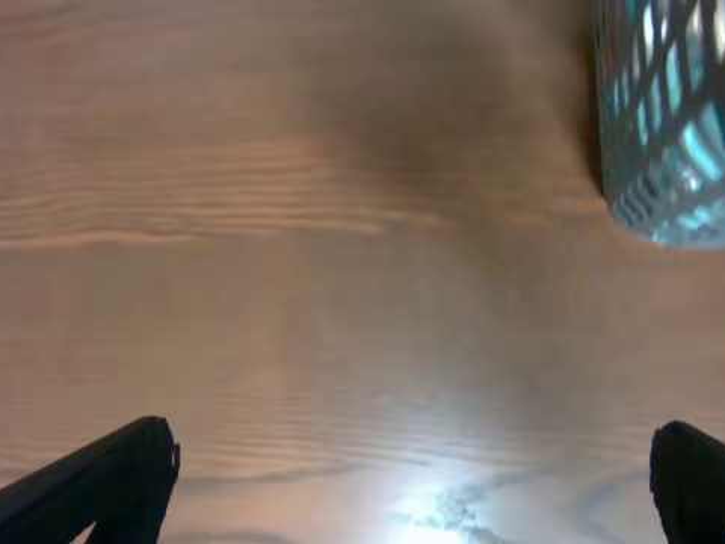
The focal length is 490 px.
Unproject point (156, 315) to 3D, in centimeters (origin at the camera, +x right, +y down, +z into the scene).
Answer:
(-17.0, 3.6, 42.7)

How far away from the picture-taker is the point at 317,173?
0.415 metres

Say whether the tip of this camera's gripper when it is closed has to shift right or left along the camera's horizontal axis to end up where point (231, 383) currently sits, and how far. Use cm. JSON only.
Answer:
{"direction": "left", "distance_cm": 11.2}

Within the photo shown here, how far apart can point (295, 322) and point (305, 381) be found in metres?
0.048

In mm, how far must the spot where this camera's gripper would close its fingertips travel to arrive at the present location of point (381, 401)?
294

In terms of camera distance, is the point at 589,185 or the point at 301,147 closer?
the point at 589,185

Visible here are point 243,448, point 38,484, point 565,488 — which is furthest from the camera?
point 243,448

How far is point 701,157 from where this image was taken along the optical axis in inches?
7.06

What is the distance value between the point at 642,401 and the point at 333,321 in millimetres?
243

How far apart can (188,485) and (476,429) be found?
0.233 m

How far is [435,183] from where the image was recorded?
1.294 ft

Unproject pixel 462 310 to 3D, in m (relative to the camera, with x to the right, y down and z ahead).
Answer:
(0.079, 0.030, 0.378)

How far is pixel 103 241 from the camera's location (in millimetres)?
445

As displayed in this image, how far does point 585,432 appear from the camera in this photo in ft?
1.146

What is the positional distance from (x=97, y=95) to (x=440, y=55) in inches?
12.20

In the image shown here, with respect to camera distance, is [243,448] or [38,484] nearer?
[38,484]

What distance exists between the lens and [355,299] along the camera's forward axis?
0.395 m

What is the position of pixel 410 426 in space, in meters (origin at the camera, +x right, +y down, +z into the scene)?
(0.037, 0.119, 0.374)

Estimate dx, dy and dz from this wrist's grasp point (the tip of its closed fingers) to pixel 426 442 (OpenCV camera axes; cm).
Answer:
(4.1, 9.6, 27.5)

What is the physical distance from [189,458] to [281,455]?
0.076 metres

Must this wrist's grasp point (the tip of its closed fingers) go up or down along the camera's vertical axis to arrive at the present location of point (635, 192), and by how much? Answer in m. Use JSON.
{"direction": "up", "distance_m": 0.080}

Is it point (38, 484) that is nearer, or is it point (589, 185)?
point (38, 484)

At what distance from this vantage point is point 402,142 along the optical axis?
404 mm

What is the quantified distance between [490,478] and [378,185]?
9.62 inches

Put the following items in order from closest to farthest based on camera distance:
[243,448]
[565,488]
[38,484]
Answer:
[38,484], [565,488], [243,448]

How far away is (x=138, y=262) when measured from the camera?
436mm

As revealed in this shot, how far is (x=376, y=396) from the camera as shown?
0.382m
